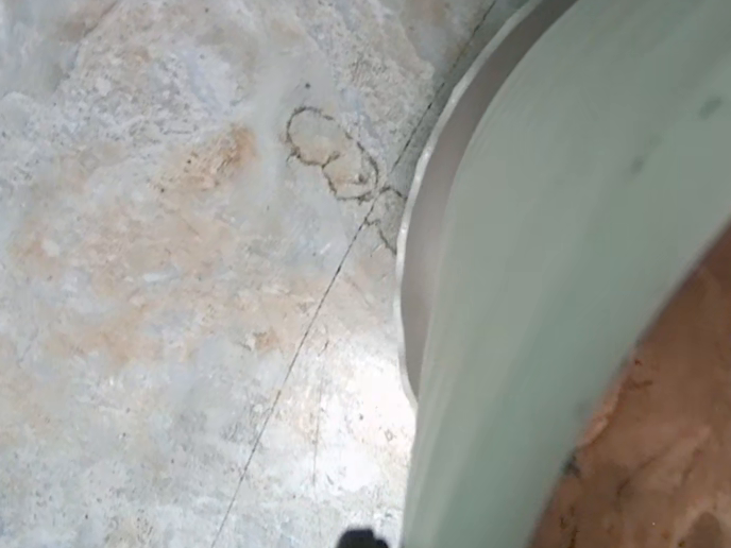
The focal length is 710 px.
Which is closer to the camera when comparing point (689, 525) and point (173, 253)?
point (689, 525)

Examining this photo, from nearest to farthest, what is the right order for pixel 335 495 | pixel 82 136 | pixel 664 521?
pixel 664 521, pixel 82 136, pixel 335 495

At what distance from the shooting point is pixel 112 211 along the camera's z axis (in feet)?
0.80

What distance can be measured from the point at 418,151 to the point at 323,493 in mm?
120

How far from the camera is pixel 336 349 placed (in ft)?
0.82

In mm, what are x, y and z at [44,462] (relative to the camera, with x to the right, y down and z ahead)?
(-112, 60, 278)

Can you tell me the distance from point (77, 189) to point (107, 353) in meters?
0.05

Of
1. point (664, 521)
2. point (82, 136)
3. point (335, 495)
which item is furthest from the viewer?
point (335, 495)

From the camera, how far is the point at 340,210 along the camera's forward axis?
0.23 metres

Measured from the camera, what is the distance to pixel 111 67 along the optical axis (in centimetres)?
22.9

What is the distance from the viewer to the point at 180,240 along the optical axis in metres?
0.24

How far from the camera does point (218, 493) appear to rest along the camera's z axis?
27.5cm

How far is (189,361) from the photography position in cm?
25.9

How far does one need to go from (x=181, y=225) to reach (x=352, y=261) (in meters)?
0.06

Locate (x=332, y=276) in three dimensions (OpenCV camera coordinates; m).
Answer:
(-0.010, -0.001, 0.243)

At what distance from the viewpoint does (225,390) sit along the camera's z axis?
261 millimetres

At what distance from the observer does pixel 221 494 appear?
274mm

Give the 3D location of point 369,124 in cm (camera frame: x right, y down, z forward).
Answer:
(0.2, -4.5, 22.5)

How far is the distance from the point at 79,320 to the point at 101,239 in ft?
0.10

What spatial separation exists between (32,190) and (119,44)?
56 mm

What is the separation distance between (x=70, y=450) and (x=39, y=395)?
2.2cm

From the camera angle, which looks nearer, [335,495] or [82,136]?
[82,136]
